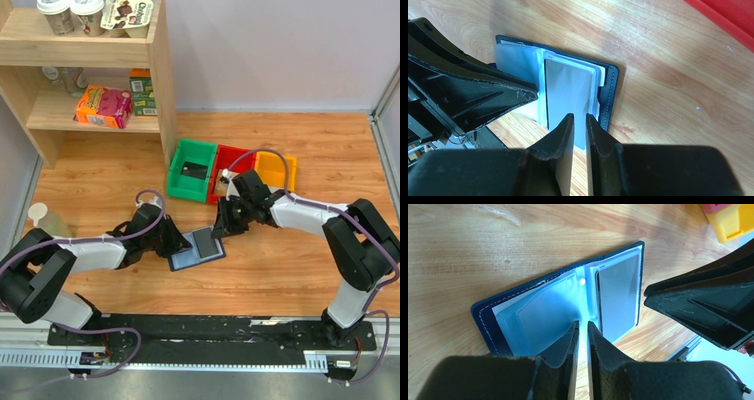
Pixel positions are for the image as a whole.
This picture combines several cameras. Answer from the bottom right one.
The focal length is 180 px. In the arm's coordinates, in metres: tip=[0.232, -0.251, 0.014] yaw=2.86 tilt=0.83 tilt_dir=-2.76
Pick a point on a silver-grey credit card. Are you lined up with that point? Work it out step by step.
Silver-grey credit card: pixel (617, 296)
Spot straight below the gripper: (574, 319)
Error right in the image ~ 0.044 m
Error up in the image ~ 0.015 m
Image right, in the arm's axes = (cos(yaw), sin(yaw)) = (cos(2.86), sin(2.86)) = (-0.961, 0.278)
Image up, in the arm's axes = (-sin(yaw), cos(yaw)) = (-0.278, -0.961)
Move = error right * image right + error up * image up = 0.044 * (-0.961, 0.278) + 0.015 * (-0.278, -0.961) = (-0.046, -0.002) m
Target = tip + move = (0.232, -0.251) + (-0.046, -0.002) = (0.186, -0.253) m
Distance to move = sqrt((-0.046)**2 + (-0.002)**2) = 0.046 m
Lined up (within 0.02 m)? 0.046 >= 0.02, so no
